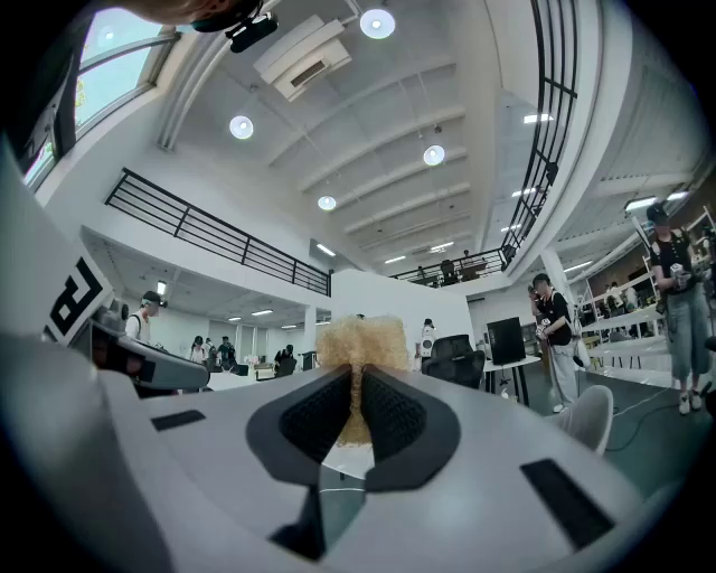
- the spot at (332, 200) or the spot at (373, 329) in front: the spot at (373, 329)
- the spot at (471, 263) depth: 5.10 meters
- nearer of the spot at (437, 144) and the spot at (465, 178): the spot at (437, 144)
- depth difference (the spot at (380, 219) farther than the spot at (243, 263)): 3.01 meters
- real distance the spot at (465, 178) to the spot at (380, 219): 3.51 meters
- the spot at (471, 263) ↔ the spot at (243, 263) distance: 6.69 meters
